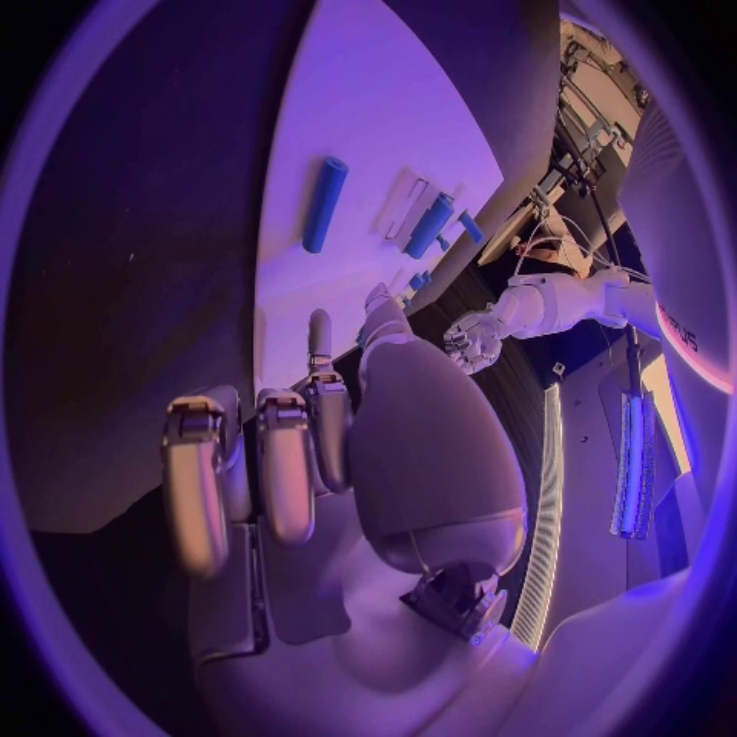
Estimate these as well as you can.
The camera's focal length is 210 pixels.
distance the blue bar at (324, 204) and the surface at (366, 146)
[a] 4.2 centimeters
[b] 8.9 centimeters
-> a
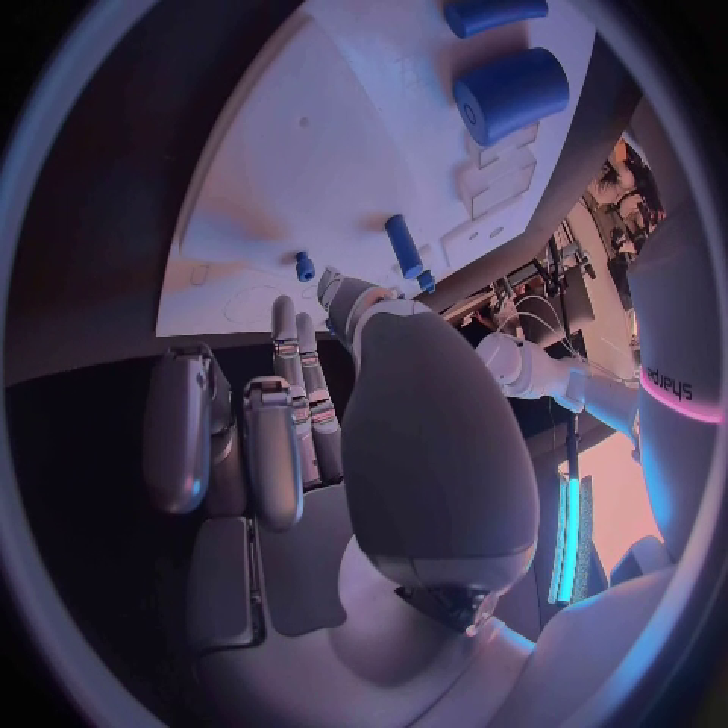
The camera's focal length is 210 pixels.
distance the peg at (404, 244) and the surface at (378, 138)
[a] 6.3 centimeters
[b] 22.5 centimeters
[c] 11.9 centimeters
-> a
